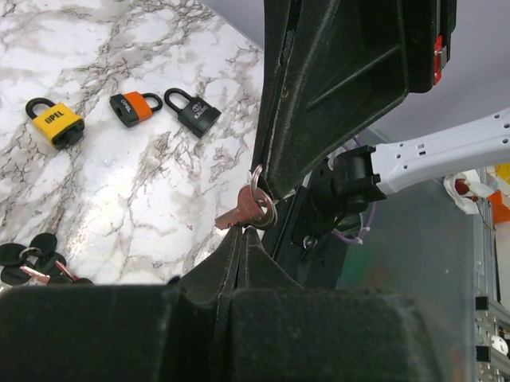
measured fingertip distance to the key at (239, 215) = 0.6 inches
